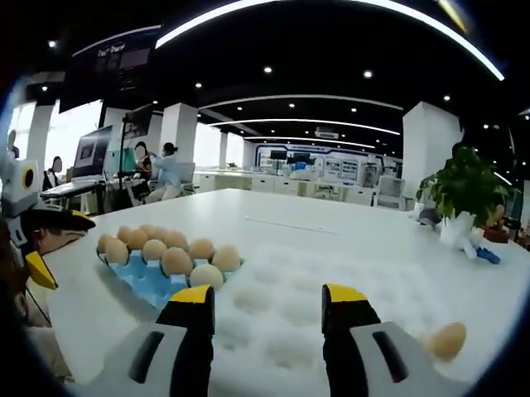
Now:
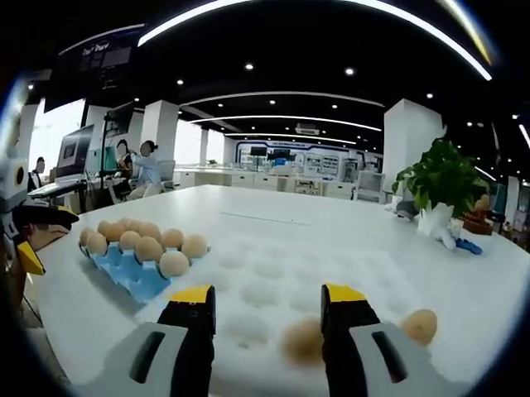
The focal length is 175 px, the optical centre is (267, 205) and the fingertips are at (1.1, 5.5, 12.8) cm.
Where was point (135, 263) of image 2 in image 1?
[161, 275]
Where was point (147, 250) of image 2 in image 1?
[175, 261]
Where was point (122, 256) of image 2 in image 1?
[147, 268]
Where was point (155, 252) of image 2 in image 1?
[183, 264]
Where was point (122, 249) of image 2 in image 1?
[146, 259]
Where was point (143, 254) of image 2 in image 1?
[170, 266]
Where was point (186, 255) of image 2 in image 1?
[216, 267]
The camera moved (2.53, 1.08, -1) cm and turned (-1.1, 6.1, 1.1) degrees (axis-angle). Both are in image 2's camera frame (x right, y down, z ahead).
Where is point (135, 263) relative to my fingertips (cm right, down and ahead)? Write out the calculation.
In image 1: (161, 275)
Lens distortion: large, but it has little effect on this depth
Without the rotation = (161, 275) rotated by (1.1, -6.1, -1.1) degrees = (136, 278)
Disparity in y = 278 - 263 = 15 px
Pixels from centre = 278 - 205 = 73 px
Depth = (focal length × move down - pixels from centre × move ahead) / disparity = (175 × 1.08 - 73 × (-1)) / 15 = (189 - (-73)) / 15 = 262 / 15 = 17.5 cm
Right of the camera ≈ -17.7 cm
Down from the camera ≈ 7.8 cm
Offset = (right, down, depth) - fingertips = (-17.7, 7.8, 17.5) - (1.1, 5.5, 12.8) = (-18.8, 2.3, 4.7) cm
Between the fingers? no
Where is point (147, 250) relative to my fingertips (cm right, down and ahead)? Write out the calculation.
In image 1: (175, 261)
Lens distortion: large, but it has little effect on this depth
Without the rotation = (175, 261) rotated by (1.1, -6.1, -1.1) degrees = (152, 263)
Disparity in y = 263 - 250 = 13 px
Pixels from centre = 263 - 205 = 58 px
Depth = (focal length × move down - pixels from centre × move ahead) / disparity = (175 × 1.08 - 58 × (-1)) / 13 = (189 - (-58)) / 13 = 247 / 13 = 19.0 cm
Right of the camera ≈ -16.2 cm
Down from the camera ≈ 6.1 cm
Offset = (right, down, depth) - fingertips = (-16.2, 6.1, 19.0) - (1.1, 5.5, 12.8) = (-17.3, 0.6, 6.2) cm
Between the fingers? no
